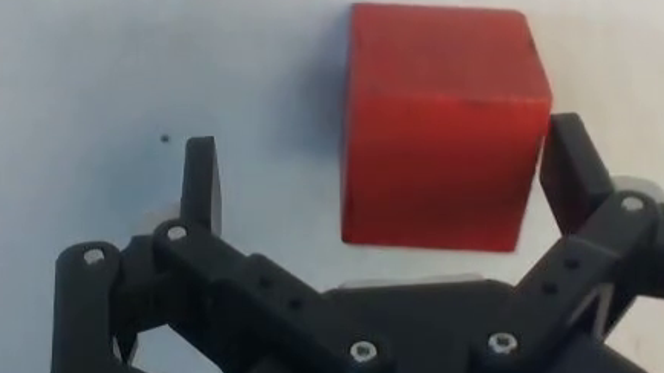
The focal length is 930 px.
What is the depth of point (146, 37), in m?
0.274
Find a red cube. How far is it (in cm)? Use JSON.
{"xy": [447, 86], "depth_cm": 21.9}
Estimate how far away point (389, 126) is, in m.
0.221
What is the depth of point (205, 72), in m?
0.281
